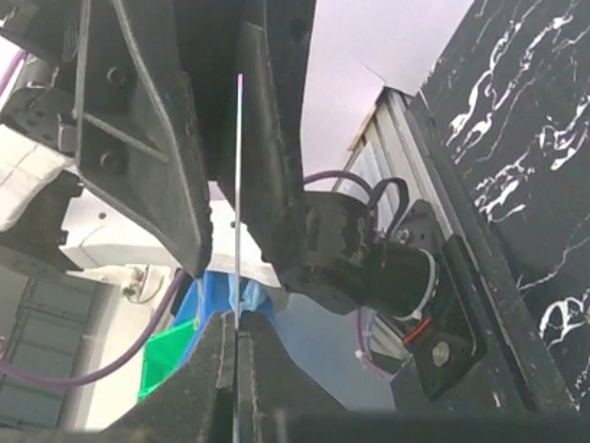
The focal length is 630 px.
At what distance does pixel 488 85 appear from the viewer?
1.904 feet

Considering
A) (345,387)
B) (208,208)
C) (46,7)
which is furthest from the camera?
(345,387)

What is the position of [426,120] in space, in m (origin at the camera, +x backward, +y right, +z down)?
(-0.677, 0.137, -0.106)

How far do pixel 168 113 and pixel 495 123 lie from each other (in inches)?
17.00

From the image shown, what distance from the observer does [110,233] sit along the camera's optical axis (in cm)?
52.1

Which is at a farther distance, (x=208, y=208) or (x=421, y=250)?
(x=421, y=250)

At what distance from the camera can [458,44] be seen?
2.181 feet

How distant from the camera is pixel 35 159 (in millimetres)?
396

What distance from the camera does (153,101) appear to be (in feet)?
0.578

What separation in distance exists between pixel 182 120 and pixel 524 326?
33.5 cm

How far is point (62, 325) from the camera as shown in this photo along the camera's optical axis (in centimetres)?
262.7

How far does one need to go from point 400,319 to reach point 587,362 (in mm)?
205

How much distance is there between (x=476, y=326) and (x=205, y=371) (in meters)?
0.415

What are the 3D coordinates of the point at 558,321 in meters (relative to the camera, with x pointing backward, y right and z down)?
(-0.406, 0.166, 0.063)

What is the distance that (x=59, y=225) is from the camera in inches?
20.78

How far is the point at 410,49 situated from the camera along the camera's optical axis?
756 mm

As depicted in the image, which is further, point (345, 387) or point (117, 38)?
point (345, 387)

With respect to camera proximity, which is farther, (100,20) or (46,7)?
(46,7)

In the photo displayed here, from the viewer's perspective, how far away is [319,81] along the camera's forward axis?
775 mm

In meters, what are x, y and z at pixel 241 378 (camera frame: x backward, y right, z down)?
(-0.097, -0.008, 0.025)

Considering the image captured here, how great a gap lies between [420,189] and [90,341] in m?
2.293

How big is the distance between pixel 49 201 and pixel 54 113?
22.1cm

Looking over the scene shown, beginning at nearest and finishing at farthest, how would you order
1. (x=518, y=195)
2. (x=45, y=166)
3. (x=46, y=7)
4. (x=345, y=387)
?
(x=46, y=7) < (x=45, y=166) < (x=518, y=195) < (x=345, y=387)
